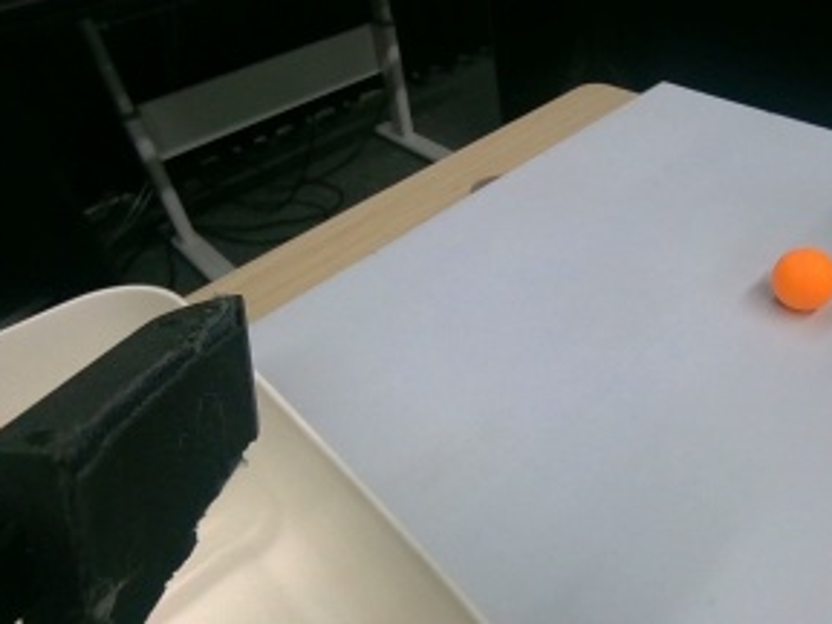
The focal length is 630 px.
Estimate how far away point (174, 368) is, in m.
0.07
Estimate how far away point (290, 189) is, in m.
1.85
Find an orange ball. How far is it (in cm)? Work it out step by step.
Location: (804, 273)
Edge pixels: (806, 249), (806, 310)
Size in pixels = 310 - 249 = 61 px
Physical size ≈ 3.8 cm
Distance = focal length * physical size / size in pixels = 630 * 3.8 / 61 = 39.2 cm
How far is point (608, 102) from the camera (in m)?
0.71
